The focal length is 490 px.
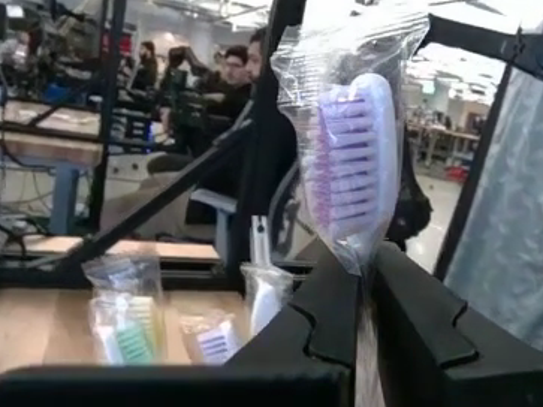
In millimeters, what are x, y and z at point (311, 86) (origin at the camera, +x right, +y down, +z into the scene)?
(8, -23, 96)

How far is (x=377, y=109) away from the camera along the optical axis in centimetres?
8.9

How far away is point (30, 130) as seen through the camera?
170.0 centimetres

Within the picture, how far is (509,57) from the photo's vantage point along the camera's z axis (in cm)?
63.1

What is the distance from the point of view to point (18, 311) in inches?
22.49

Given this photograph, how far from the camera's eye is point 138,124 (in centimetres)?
210.5

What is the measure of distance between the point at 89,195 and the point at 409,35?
6.426 ft

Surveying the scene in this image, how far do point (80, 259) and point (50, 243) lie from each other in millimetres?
147

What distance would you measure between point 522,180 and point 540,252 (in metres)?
0.36

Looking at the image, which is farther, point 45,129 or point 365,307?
point 45,129

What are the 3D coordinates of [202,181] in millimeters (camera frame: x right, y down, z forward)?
(-88, -29, 651)

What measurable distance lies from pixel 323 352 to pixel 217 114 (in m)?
1.86

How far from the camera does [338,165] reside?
0.09 m

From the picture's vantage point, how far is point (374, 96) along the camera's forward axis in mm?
89

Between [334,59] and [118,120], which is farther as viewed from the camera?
[118,120]

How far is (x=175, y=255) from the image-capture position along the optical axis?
75.9cm

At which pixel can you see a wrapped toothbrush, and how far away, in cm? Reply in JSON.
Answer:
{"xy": [352, 154], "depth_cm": 9.0}

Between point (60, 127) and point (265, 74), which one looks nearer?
point (265, 74)
